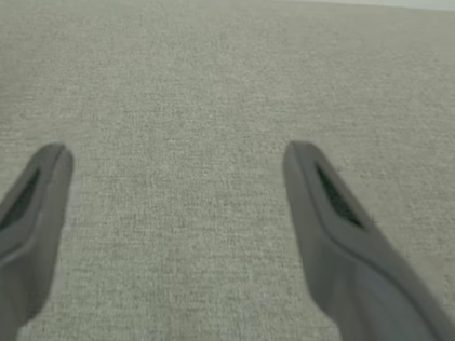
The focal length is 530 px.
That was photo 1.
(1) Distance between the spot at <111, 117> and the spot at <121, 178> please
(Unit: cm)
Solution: 4.6 cm
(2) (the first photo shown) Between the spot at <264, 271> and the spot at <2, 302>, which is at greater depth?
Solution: the spot at <264, 271>
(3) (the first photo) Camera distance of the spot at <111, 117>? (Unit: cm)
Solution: 27.7 cm
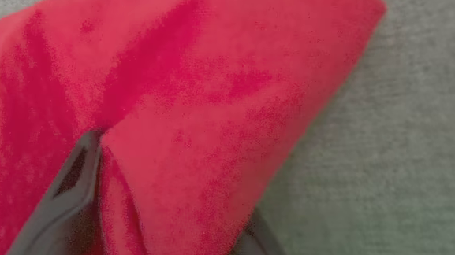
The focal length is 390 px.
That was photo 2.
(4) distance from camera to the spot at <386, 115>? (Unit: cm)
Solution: 9.4 cm
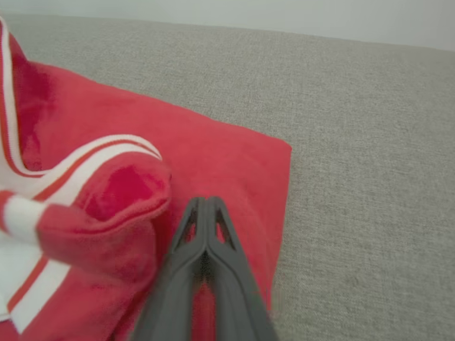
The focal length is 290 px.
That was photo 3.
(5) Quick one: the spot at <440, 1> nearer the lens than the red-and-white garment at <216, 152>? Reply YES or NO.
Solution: NO
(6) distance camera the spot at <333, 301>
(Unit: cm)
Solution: 14.5 cm
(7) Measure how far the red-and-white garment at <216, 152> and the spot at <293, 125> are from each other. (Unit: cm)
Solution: 7.7 cm
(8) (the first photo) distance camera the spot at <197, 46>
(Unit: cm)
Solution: 34.4 cm
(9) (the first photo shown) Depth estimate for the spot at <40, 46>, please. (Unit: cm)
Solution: 32.8 cm
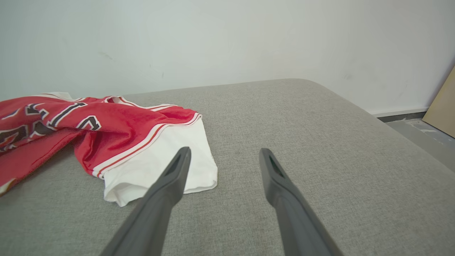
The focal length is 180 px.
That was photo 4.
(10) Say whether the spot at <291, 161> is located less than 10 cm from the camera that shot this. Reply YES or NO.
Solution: NO
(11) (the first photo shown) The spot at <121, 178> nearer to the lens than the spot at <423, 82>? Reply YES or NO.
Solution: YES
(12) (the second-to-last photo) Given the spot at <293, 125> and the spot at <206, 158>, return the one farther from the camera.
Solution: the spot at <293, 125>
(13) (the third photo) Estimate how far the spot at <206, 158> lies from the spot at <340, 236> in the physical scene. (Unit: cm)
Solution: 8.6 cm
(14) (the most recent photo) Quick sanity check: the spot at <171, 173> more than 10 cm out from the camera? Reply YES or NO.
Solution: NO
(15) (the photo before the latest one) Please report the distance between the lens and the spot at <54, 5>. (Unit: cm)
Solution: 55.2 cm
